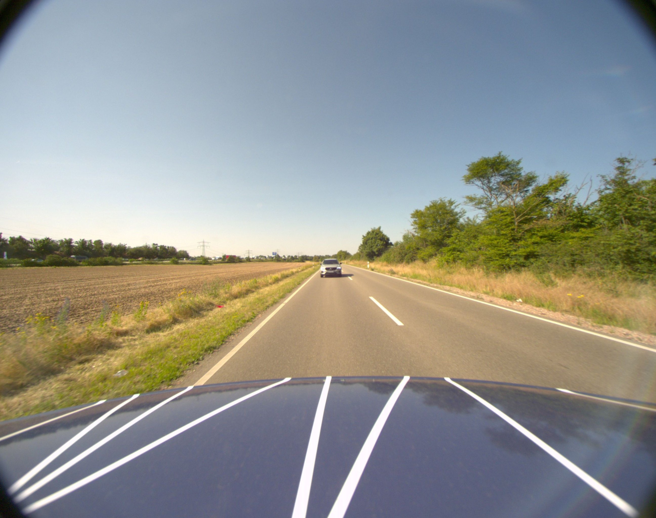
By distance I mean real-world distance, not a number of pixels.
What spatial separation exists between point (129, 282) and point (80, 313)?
13.6m

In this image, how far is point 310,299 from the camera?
9786mm

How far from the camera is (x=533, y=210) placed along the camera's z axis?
1180 centimetres

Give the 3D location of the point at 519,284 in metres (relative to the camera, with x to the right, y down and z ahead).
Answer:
(8.26, 0.98, 10.00)

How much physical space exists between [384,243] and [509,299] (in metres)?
38.8

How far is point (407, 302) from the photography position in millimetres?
8487

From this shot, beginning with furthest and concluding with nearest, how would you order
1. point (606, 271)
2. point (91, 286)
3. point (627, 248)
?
point (91, 286) > point (606, 271) > point (627, 248)

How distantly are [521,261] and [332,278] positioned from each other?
1237cm

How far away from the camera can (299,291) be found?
40.4 feet

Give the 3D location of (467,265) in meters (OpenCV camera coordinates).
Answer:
(8.92, 0.25, 14.90)

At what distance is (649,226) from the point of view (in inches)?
254

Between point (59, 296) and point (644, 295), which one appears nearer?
point (644, 295)

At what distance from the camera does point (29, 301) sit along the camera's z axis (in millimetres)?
11688

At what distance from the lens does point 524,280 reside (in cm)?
1035

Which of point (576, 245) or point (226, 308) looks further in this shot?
point (576, 245)

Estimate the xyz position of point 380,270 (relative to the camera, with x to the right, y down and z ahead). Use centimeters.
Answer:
(627, 102, 2805)

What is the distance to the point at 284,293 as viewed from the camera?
1139cm

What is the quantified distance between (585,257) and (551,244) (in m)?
2.09

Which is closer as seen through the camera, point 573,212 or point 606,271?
point 606,271

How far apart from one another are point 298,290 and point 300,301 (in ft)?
10.9

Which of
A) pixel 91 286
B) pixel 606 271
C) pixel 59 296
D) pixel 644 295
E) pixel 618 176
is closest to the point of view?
pixel 644 295

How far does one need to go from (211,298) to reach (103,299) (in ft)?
23.0

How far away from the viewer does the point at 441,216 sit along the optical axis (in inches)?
801
